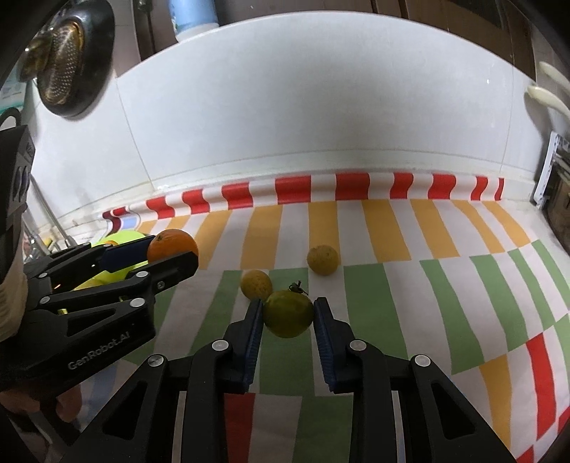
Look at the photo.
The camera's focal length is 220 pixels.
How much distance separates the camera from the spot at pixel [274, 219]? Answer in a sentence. The spot at pixel [274, 219] appears at a camera distance of 26.5 cm.
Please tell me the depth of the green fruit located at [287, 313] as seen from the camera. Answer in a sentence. The green fruit located at [287, 313] sits 10.8 cm from the camera.
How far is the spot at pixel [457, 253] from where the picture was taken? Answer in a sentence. In this image, the depth of the spot at pixel [457, 253] is roughly 18.5 cm.
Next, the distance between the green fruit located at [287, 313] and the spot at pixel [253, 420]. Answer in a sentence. The segment joining the green fruit located at [287, 313] and the spot at pixel [253, 420] has a length of 8.5 cm.
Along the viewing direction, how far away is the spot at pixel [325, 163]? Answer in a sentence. The depth at the spot at pixel [325, 163] is 26.2 cm.
